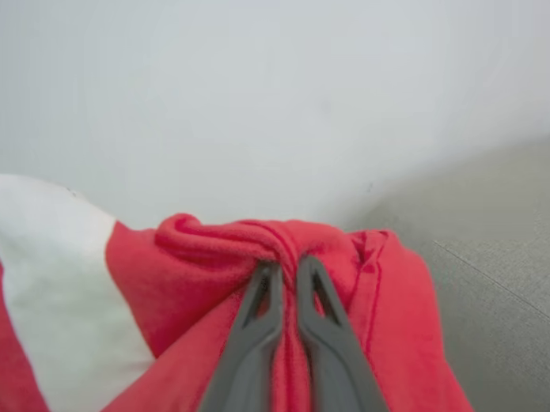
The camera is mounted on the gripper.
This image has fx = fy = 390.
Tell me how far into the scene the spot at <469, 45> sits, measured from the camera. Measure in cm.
The depth is 72.2cm.
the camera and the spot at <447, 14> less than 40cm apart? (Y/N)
N
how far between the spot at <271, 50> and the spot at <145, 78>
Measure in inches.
Just about 6.6in.
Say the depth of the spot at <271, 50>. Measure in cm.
I'd say 50.9cm.
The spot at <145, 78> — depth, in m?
Roughly 0.438m from the viewpoint.
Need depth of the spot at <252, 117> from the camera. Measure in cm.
That's 53.8cm.
